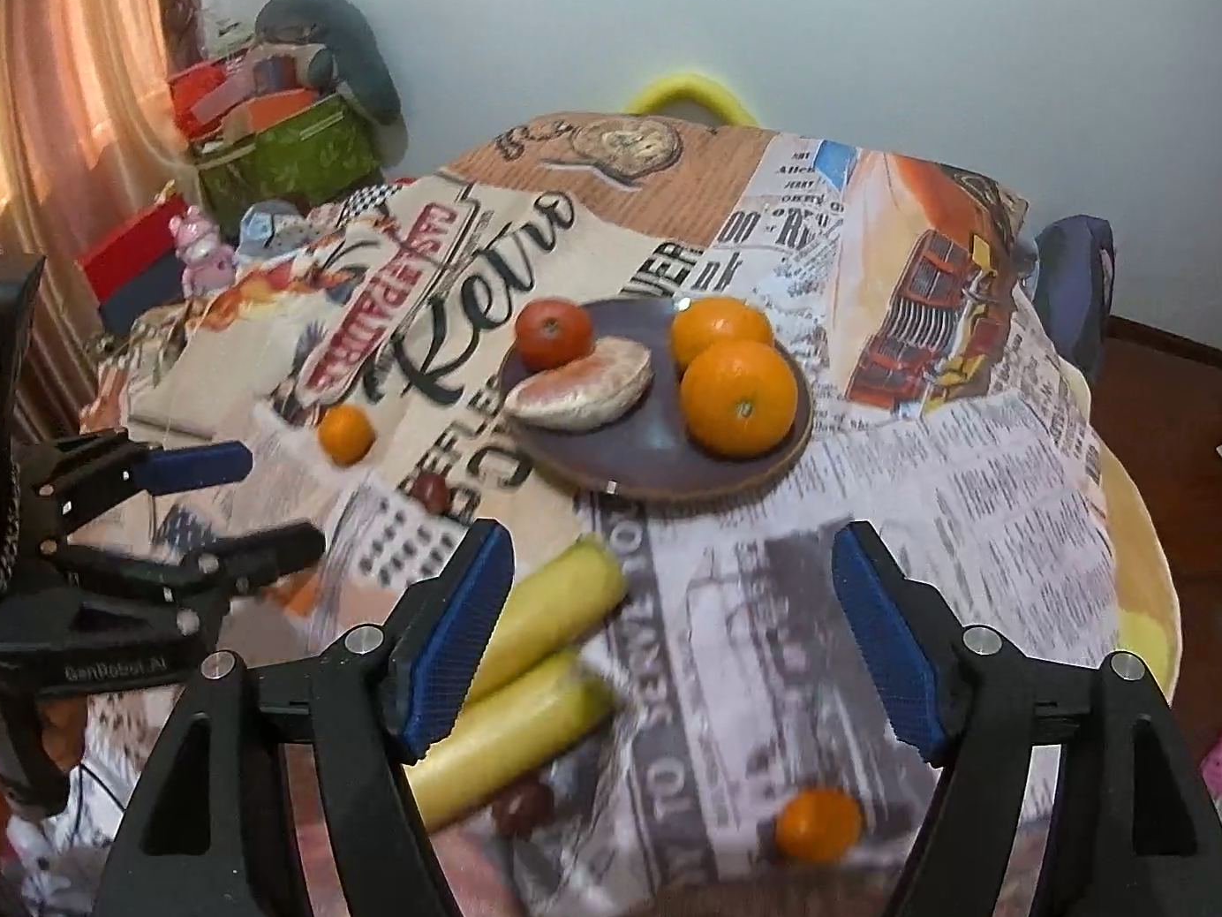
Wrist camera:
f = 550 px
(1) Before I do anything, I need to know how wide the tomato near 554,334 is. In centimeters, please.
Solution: roughly 4.9 centimeters
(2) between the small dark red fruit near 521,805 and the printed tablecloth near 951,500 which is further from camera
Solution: the printed tablecloth
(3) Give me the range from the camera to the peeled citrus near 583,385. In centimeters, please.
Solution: roughly 31.0 centimeters
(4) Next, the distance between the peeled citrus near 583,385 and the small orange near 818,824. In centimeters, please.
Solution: roughly 25.3 centimeters
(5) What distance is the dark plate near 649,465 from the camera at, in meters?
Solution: roughly 0.296 meters
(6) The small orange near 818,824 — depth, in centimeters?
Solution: roughly 15.4 centimeters
